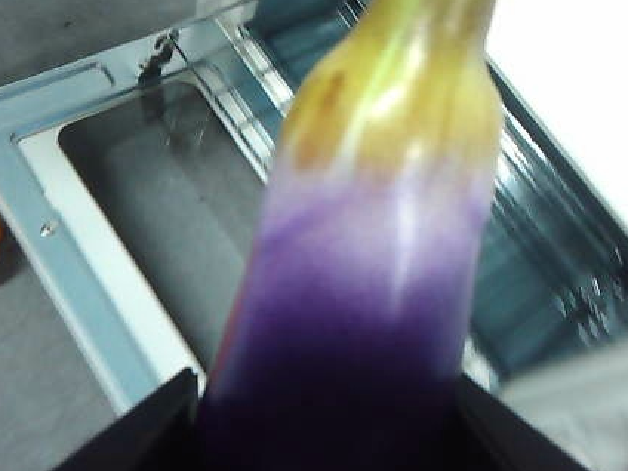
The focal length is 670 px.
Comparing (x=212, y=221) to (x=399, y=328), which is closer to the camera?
(x=399, y=328)

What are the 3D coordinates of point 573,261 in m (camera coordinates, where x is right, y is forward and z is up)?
(0.136, 0.351, -0.014)

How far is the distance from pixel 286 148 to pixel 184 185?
1.035 feet

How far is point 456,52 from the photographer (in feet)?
0.318

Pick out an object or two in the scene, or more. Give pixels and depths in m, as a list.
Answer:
- open door [110,245]: 0.376 m
- eggplant [375,245]: 0.091 m

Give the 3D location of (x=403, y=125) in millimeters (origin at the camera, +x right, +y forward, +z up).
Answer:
(12, 93, 15)

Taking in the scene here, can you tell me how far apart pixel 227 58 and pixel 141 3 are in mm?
77

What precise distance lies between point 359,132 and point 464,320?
0.105 feet

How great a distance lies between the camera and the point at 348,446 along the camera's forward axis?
0.091 metres

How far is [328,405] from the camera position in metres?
0.091

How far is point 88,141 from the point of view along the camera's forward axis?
0.398 m

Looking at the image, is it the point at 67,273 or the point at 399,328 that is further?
the point at 67,273

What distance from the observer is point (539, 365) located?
0.333 metres

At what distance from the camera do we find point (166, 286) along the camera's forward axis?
38.1cm

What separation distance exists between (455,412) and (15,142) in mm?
351

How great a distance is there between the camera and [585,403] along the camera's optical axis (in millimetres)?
297

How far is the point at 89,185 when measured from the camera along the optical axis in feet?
1.273

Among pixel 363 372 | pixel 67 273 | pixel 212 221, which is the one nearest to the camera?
pixel 363 372
